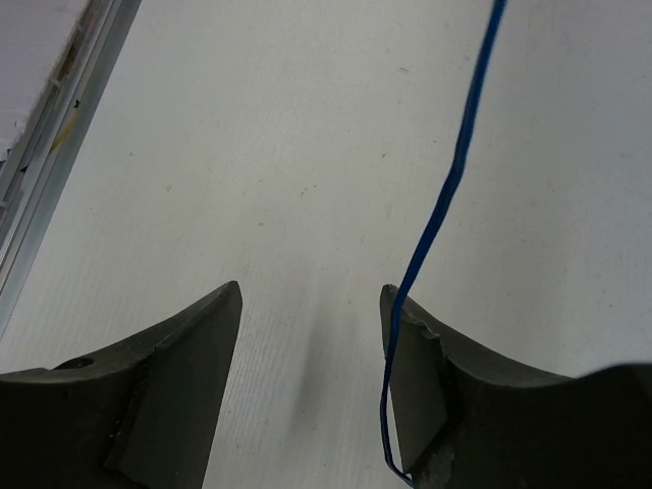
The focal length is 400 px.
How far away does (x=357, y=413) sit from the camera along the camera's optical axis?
8.45 inches

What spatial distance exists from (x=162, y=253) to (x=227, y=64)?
0.141 meters

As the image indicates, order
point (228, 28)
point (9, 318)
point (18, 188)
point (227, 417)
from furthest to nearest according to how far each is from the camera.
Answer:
point (228, 28), point (18, 188), point (9, 318), point (227, 417)

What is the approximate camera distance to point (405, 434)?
102 mm

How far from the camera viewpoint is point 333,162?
10.07 inches

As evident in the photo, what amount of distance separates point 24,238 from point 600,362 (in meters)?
0.351

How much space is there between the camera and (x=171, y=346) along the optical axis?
86 millimetres

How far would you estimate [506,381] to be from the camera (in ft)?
0.203

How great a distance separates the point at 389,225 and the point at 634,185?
15.3cm

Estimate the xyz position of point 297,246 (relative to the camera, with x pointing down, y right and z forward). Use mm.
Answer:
(-3, -17, 241)

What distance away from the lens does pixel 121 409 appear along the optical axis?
6.3cm

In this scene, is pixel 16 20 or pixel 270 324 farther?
pixel 16 20

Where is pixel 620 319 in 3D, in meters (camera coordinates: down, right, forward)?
(0.039, 0.166, 0.222)

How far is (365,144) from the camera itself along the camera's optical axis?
259 mm

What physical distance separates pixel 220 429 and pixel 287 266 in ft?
0.318

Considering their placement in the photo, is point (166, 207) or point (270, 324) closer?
point (270, 324)

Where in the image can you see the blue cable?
(449, 183)

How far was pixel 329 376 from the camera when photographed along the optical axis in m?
0.220
